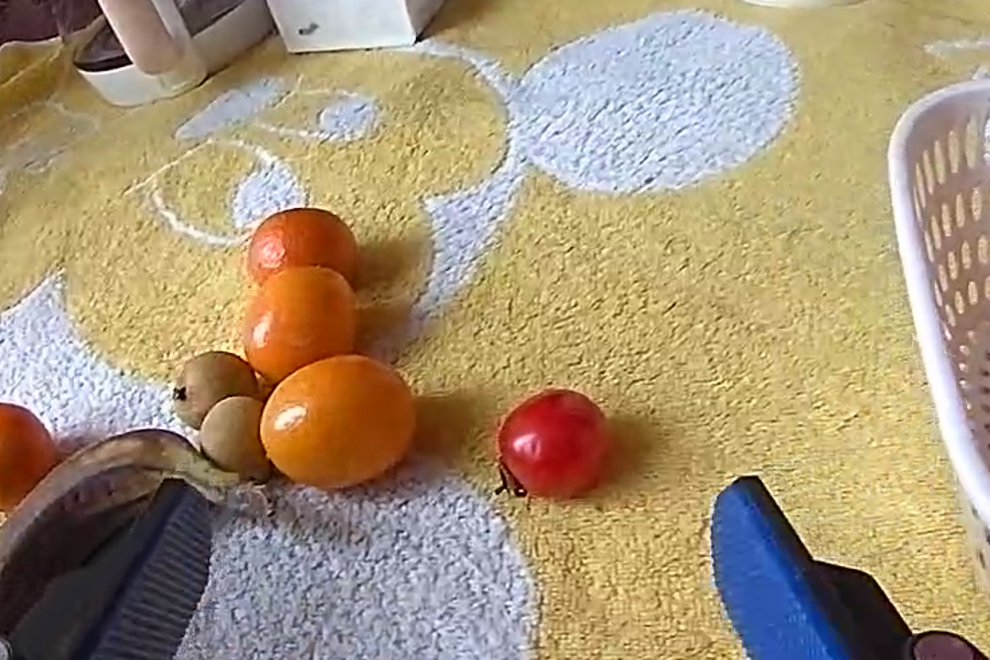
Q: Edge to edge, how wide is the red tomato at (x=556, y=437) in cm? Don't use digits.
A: three centimetres
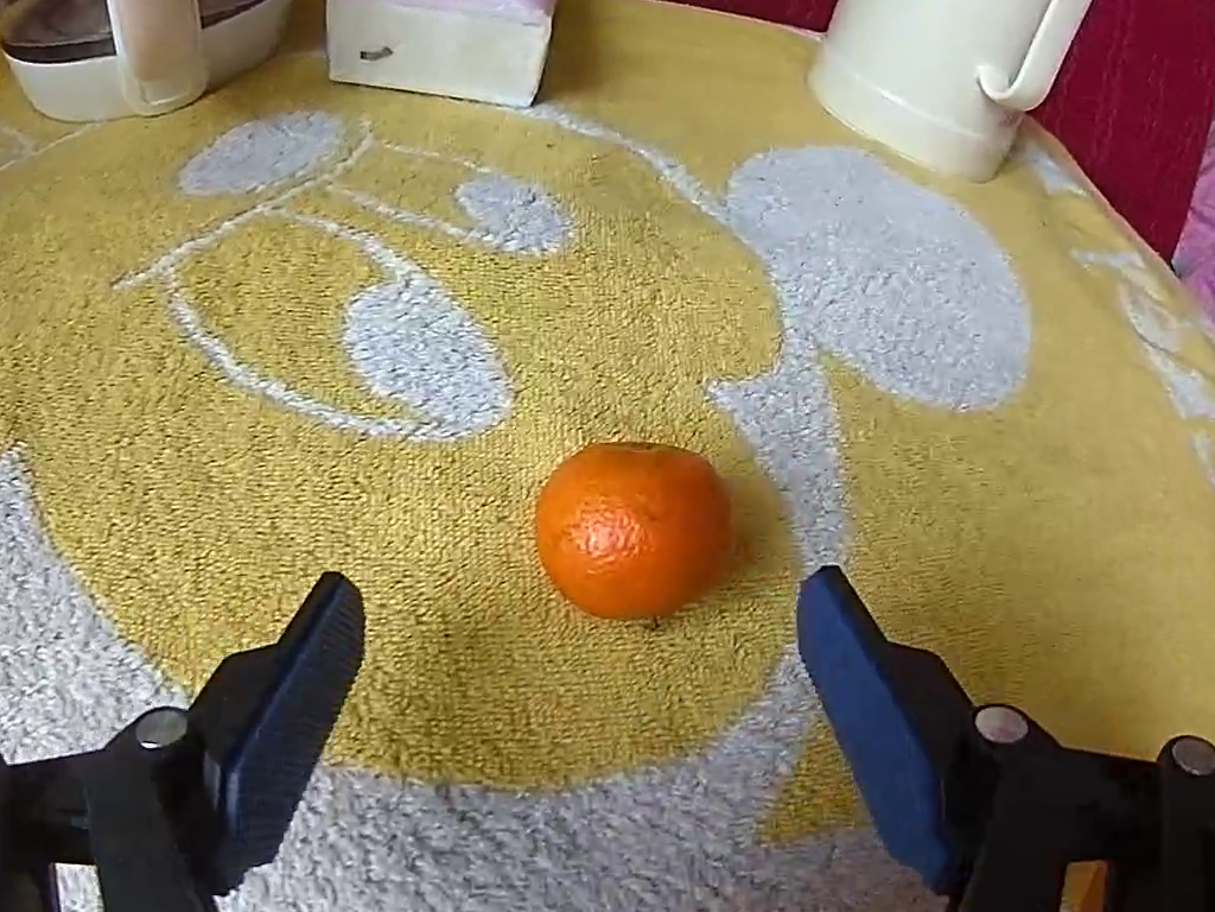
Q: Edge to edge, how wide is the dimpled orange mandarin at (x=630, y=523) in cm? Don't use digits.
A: four centimetres
